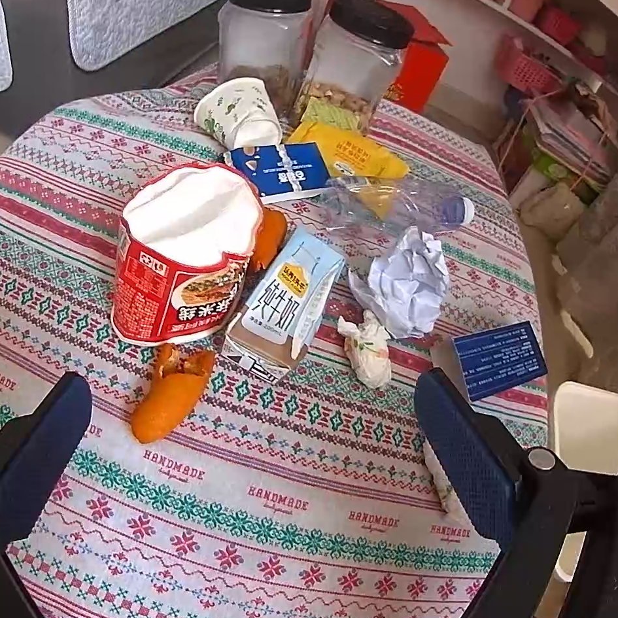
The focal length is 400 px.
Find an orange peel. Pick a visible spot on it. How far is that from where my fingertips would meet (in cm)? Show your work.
Where the fingertips would meet: pixel (252, 369), depth ≈ 13.1 cm
Orange peel: pixel (173, 394), depth ≈ 23.8 cm
Ahead = object depth - fingertip depth = 23.8 - 13.1 = 10.7 cm
Right of the fingertips ≈ -4.9 cm
Down from the fingertips ≈ 4.6 cm
Straight-line distance = √(ahead² + right² + down²) = √(10.7² + (-4.9)² + 4.6²) = 12.6 cm
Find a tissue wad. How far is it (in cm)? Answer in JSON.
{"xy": [369, 348], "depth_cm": 28.1}
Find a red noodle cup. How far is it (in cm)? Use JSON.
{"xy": [183, 257], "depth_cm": 22.0}
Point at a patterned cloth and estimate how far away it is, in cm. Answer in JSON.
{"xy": [261, 505], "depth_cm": 22.5}
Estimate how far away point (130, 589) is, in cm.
17.6
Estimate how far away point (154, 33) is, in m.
0.657
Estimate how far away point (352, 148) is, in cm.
41.5
